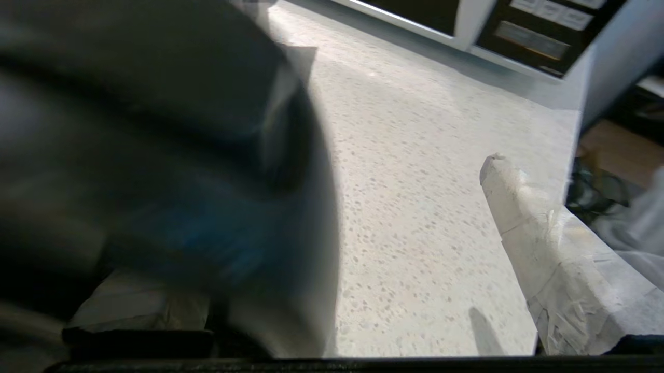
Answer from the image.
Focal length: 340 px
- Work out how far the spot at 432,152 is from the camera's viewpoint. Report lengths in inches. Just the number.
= 11.9
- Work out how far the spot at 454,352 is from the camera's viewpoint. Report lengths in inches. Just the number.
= 8.5
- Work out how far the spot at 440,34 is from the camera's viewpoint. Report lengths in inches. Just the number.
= 14.0
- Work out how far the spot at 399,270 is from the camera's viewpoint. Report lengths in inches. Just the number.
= 9.4
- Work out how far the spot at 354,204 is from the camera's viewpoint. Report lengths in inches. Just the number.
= 10.2
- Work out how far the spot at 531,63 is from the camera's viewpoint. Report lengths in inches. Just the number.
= 13.3
